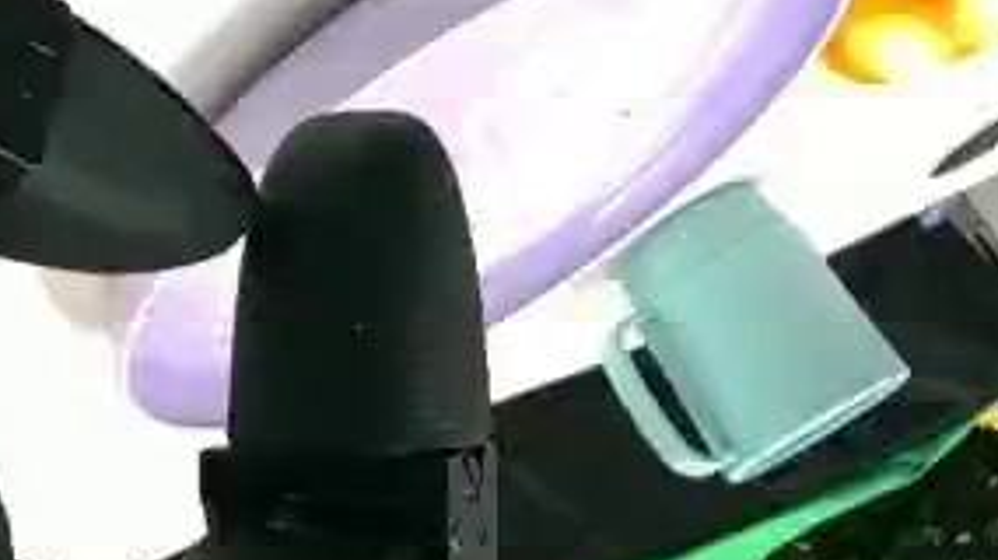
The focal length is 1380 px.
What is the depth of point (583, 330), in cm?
61.9
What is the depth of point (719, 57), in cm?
35.8
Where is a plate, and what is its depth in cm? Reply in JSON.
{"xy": [576, 89], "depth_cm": 34.9}
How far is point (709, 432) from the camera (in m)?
0.512
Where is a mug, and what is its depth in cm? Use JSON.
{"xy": [733, 348], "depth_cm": 50.3}
